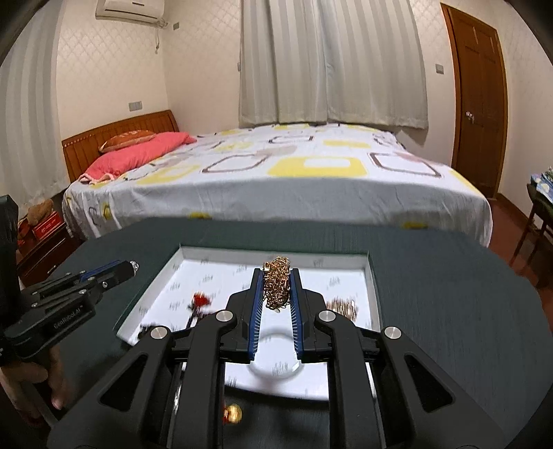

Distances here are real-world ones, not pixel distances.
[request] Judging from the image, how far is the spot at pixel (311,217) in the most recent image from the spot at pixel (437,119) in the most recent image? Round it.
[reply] From the spot at pixel (311,217) in the most recent image to the spot at pixel (437,119) in the most recent image it is 183 centimeters.
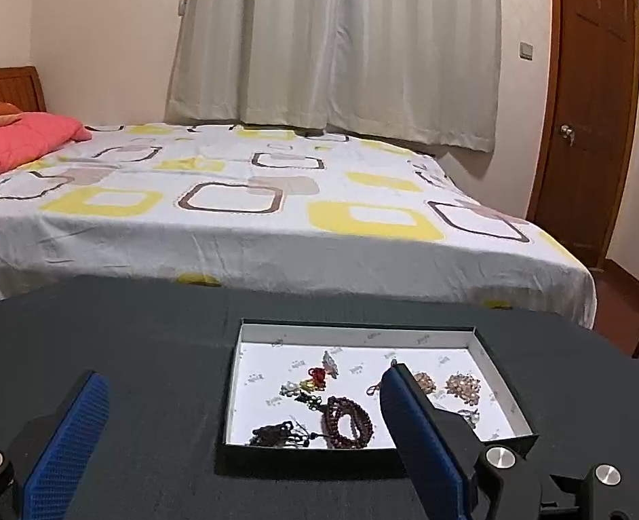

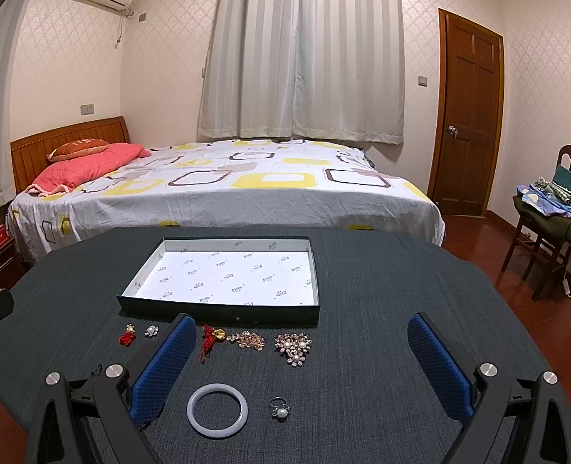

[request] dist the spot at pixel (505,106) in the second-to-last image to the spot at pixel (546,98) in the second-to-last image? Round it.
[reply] The actual distance between the spot at pixel (505,106) in the second-to-last image and the spot at pixel (546,98) in the second-to-last image is close to 30 centimeters.
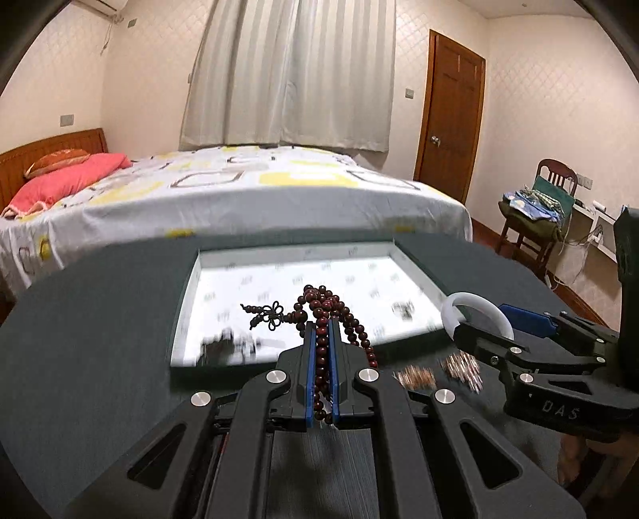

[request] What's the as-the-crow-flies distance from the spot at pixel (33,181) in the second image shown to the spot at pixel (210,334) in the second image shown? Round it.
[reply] The distance from the spot at pixel (33,181) in the second image shown to the spot at pixel (210,334) in the second image shown is 78 centimeters.
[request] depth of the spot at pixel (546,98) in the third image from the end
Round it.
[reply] The spot at pixel (546,98) in the third image from the end has a depth from the camera of 201 centimeters.
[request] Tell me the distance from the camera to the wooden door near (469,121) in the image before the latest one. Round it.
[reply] From where the picture was taken, the wooden door near (469,121) in the image before the latest one is about 174 centimeters away.
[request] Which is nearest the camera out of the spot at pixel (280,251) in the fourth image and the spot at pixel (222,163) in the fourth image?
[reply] Weighing the spot at pixel (280,251) in the fourth image against the spot at pixel (222,163) in the fourth image for camera distance, the nearer is the spot at pixel (280,251) in the fourth image.
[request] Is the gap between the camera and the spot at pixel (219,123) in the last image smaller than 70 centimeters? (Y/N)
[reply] N
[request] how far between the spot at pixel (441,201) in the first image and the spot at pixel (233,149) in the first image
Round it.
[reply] As the crow flies, the spot at pixel (441,201) in the first image to the spot at pixel (233,149) in the first image is 90 centimeters.
